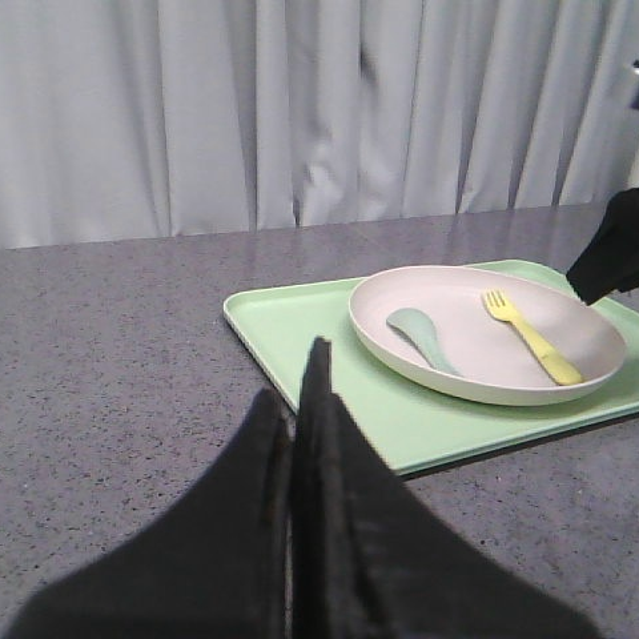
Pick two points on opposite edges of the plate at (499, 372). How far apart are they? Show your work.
Physical size ≈ 21.4 cm
Edge pixels: (350, 309), (622, 364)
Size in pixels = √((622 - 350)² + (364 - 309)²) = 278 px
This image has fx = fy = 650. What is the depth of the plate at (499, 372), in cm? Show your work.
Distance from the camera = focal length · physical size / size in pixels = 650 · 21.4 / 278 = 50.0 cm
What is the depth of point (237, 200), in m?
0.796
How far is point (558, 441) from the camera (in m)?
0.453
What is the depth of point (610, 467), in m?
0.431
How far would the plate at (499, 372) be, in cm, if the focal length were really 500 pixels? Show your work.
Distance from the camera = focal length · physical size / size in pixels = 500 · 21.4 / 278 = 38.5 cm
